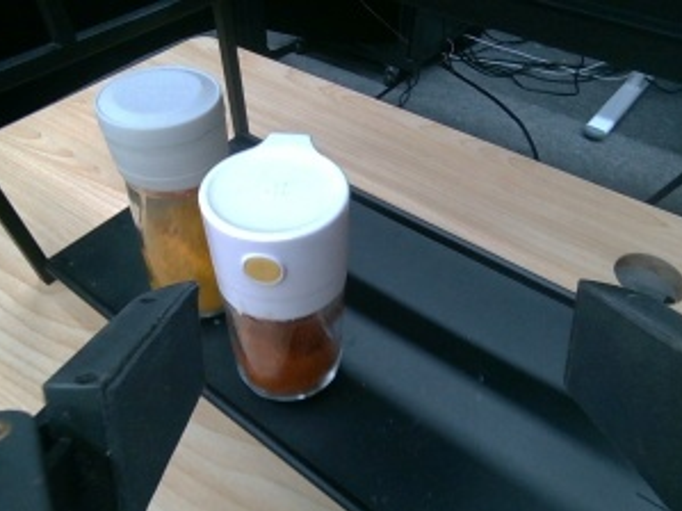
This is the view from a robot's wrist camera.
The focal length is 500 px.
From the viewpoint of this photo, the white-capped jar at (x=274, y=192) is 20 cm away.
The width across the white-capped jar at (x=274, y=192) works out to 5 cm.
